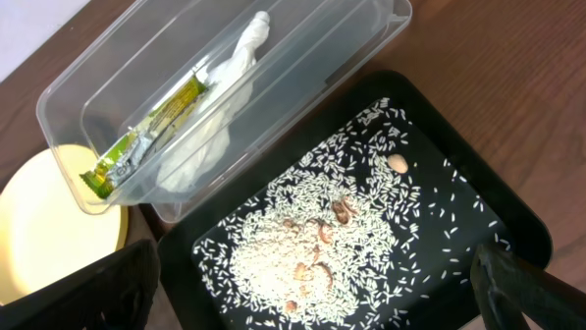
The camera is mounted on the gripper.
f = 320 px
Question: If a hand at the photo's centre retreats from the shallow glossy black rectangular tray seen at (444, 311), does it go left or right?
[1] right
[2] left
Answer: [2]

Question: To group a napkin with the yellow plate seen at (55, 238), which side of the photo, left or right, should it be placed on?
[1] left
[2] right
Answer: [1]

